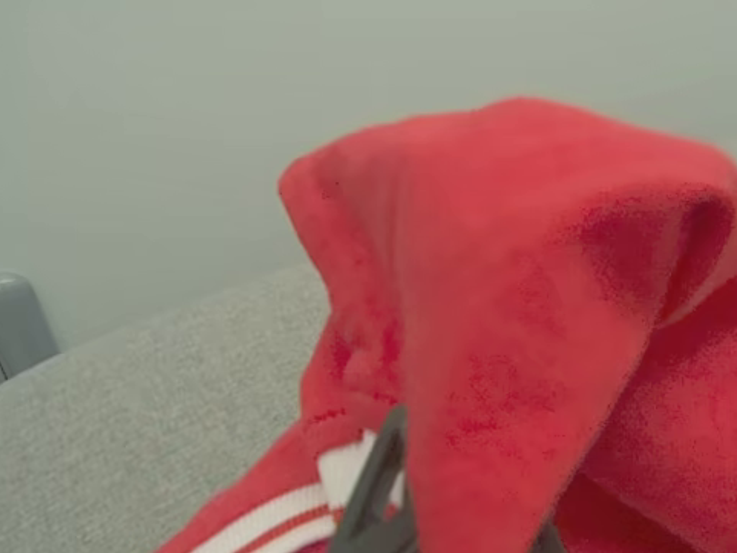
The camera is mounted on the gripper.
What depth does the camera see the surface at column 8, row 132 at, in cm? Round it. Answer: The camera is 54 cm from the surface at column 8, row 132.
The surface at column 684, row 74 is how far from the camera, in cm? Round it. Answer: The surface at column 684, row 74 sits about 81 cm away.
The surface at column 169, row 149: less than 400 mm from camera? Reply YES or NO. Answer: NO
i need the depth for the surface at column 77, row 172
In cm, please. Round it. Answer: About 57 cm.
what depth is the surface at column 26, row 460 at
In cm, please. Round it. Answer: Approximately 26 cm.
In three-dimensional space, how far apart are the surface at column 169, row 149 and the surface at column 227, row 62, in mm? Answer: Approximately 79 mm.
